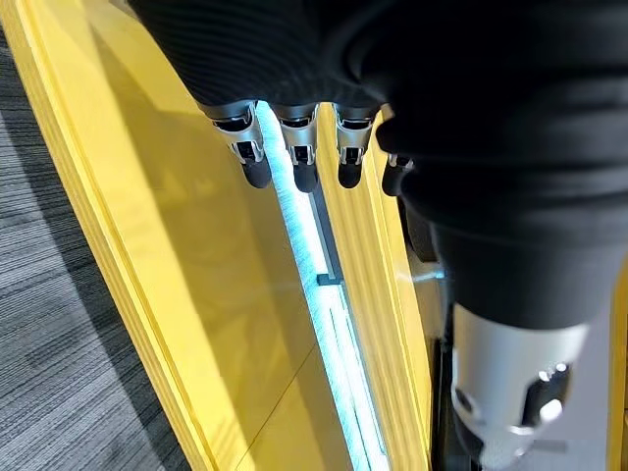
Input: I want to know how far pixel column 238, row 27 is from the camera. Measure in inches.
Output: about 2.6 inches
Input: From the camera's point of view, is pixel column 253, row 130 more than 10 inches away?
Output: no
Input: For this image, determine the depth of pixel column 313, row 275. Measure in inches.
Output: about 48.3 inches
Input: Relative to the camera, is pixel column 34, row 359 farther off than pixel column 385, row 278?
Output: yes
